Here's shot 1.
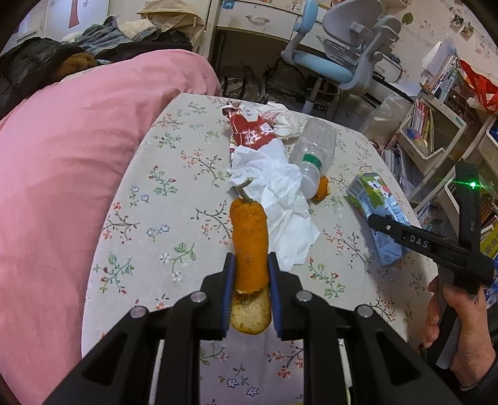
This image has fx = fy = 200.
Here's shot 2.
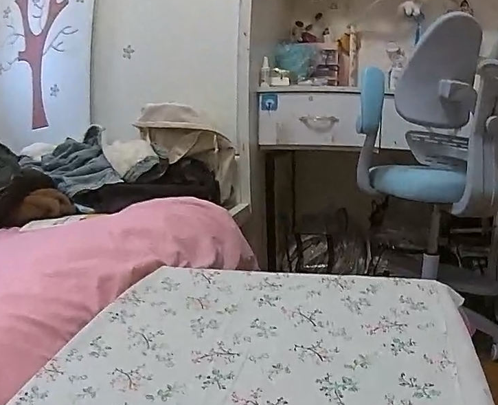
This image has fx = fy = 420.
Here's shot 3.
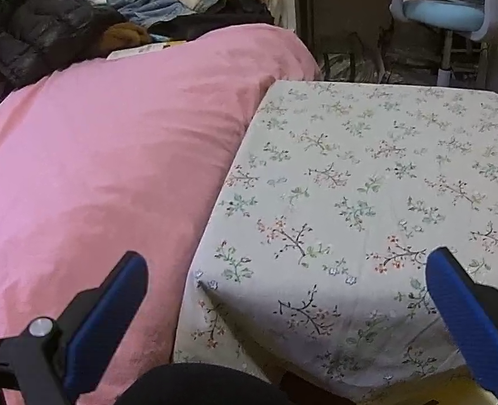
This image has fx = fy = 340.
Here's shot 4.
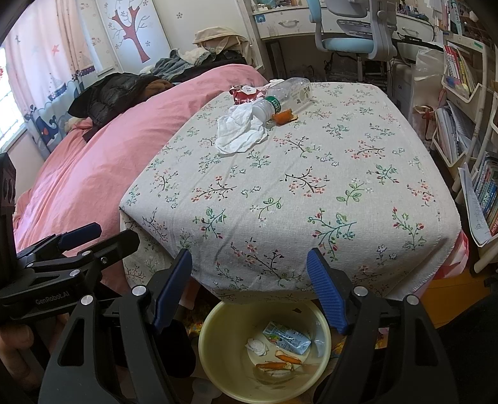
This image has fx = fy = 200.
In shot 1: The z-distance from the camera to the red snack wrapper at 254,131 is 302 mm.
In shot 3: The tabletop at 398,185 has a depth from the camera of 387 mm.
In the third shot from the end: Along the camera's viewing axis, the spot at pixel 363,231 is 1798 mm out.
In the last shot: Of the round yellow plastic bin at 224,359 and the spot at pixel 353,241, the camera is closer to the spot at pixel 353,241.
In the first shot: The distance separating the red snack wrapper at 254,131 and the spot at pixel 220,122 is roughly 75 mm.
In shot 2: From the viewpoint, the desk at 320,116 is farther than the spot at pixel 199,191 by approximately 198 mm.
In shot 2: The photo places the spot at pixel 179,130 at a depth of 1366 mm.
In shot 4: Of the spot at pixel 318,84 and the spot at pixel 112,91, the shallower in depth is the spot at pixel 318,84.
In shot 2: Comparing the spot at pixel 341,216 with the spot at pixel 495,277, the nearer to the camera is the spot at pixel 495,277.
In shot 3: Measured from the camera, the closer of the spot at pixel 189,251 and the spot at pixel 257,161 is the spot at pixel 189,251.
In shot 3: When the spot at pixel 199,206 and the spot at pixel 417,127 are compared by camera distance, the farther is the spot at pixel 417,127.
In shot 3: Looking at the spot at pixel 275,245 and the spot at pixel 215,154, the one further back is the spot at pixel 215,154.
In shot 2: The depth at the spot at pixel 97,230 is 838 mm.
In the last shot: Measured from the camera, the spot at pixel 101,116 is 734 mm away.
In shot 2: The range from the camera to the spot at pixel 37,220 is 1089 mm.
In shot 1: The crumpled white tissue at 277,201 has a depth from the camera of 201 mm.
